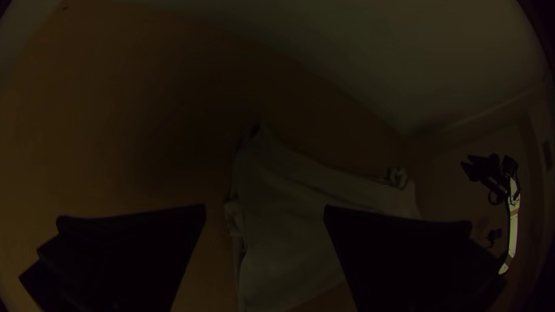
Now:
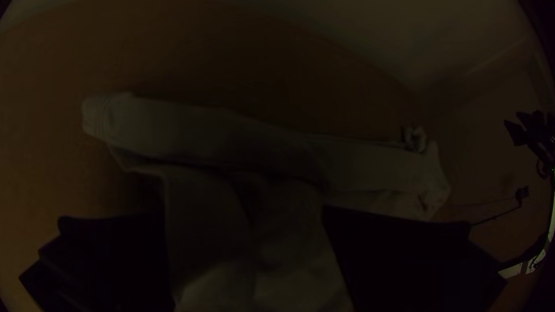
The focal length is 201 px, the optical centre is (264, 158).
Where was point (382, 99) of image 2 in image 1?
[376, 148]
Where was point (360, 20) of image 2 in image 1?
[372, 85]
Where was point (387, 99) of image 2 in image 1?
[380, 148]
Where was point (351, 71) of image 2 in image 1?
[359, 126]
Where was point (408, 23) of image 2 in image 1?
[409, 88]
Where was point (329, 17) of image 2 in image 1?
[351, 81]
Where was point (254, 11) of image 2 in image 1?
[307, 75]
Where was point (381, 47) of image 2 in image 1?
[383, 104]
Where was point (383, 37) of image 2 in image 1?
[387, 97]
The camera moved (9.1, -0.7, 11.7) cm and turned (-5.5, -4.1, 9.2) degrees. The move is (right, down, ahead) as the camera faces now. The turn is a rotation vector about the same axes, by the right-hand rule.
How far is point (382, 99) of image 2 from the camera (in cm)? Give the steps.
In image 1: (376, 148)
Lens distortion: too large to triangulate
Estimated depth ≈ 32.9 cm
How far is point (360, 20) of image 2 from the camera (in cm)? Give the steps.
In image 1: (372, 85)
Lens distortion: too large to triangulate
Estimated depth ≈ 30.1 cm
